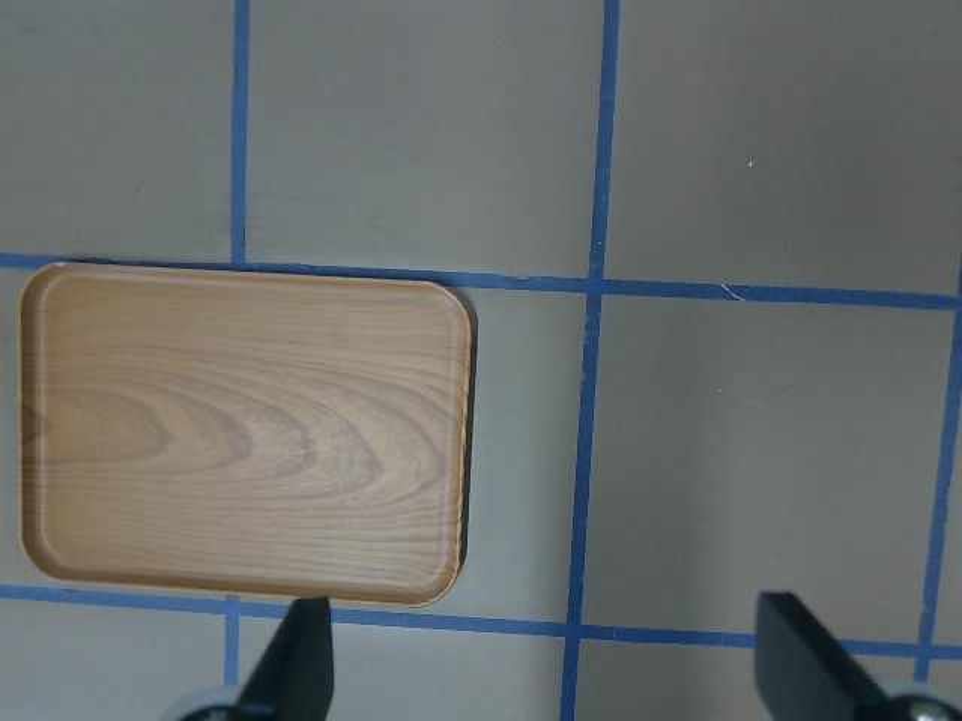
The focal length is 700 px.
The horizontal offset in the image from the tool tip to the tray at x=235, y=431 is 19 centimeters left.
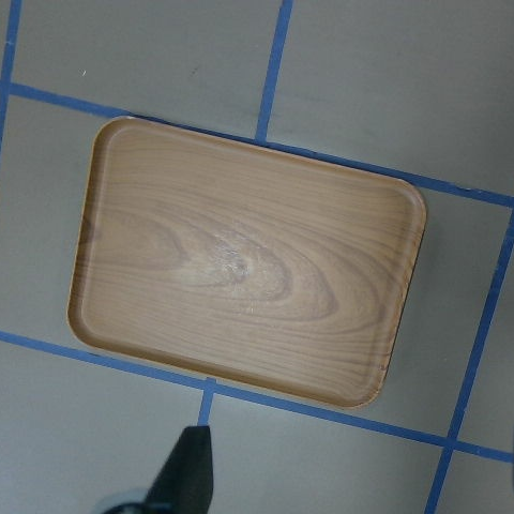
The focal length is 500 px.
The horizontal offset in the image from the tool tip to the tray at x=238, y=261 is 9 centimeters left.
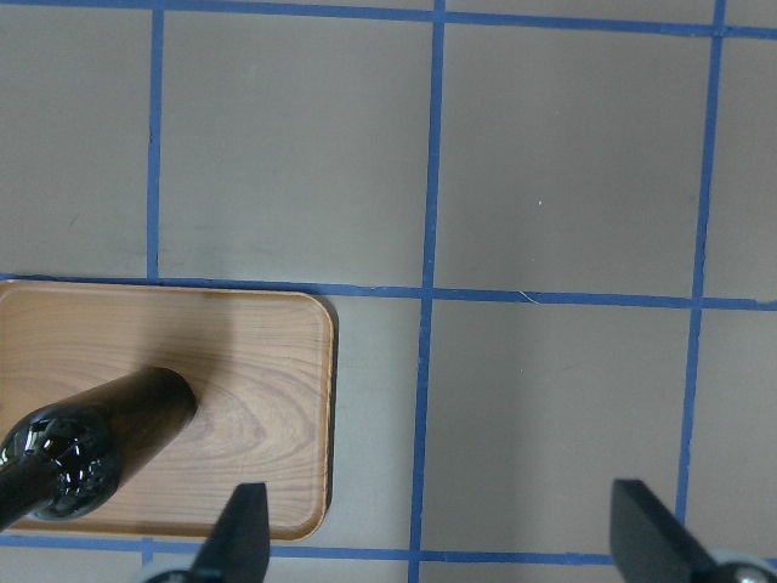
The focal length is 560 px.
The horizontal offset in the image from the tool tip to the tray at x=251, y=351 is 14 centimeters left.
